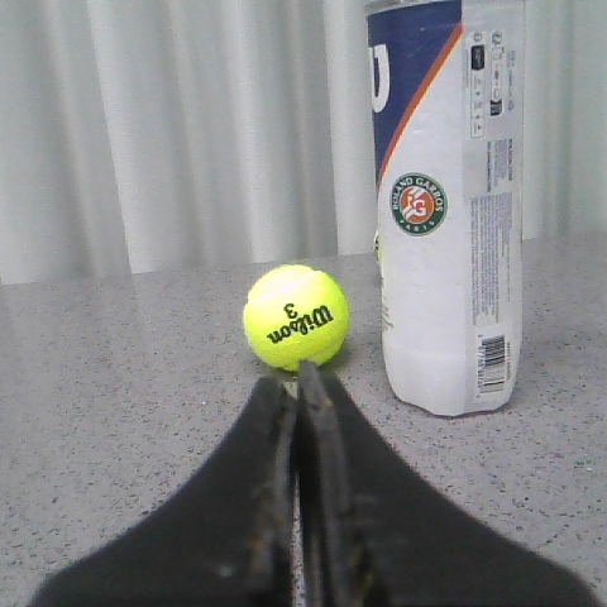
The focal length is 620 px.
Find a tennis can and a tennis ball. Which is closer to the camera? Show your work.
Tennis can: at (447, 57), depth ≈ 27.0 cm
Tennis ball: at (297, 309), depth ≈ 36.9 cm
Compare the depths: 27.0 < 36.9
Closer: tennis can
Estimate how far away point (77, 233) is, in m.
0.692
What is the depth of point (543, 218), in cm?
67.1
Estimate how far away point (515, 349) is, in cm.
32.1
